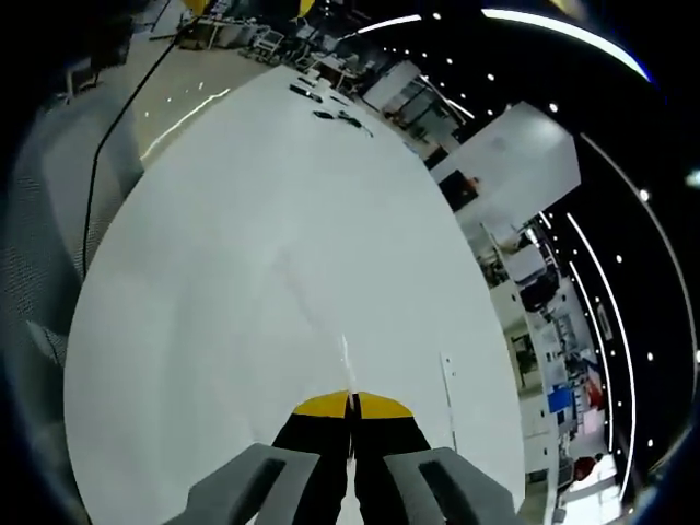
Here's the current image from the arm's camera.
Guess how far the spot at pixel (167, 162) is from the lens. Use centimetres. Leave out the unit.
23.0
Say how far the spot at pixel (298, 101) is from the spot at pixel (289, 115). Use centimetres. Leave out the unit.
21.6
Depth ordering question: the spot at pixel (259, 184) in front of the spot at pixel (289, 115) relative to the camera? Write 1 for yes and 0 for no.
1
